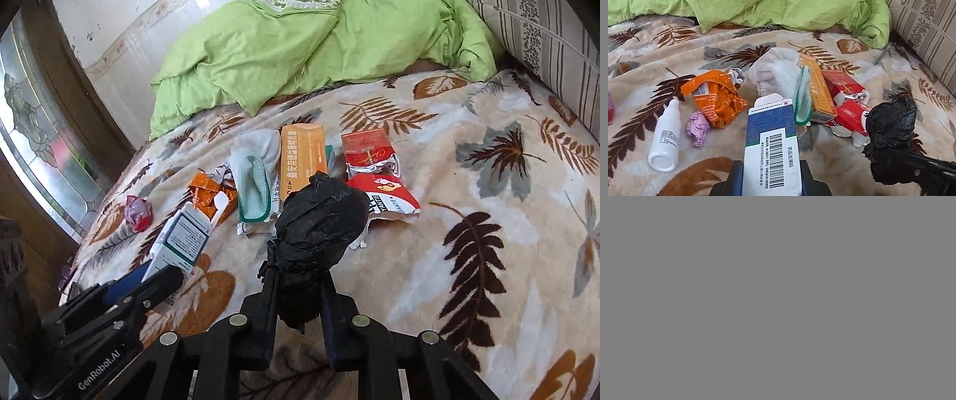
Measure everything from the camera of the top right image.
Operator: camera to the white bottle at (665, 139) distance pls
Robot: 16.6 cm
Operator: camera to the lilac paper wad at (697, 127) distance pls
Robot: 20.3 cm
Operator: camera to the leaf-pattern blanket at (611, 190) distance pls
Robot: 13.4 cm
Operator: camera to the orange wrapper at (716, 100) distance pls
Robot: 20.8 cm
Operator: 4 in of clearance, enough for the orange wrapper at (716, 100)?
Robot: yes
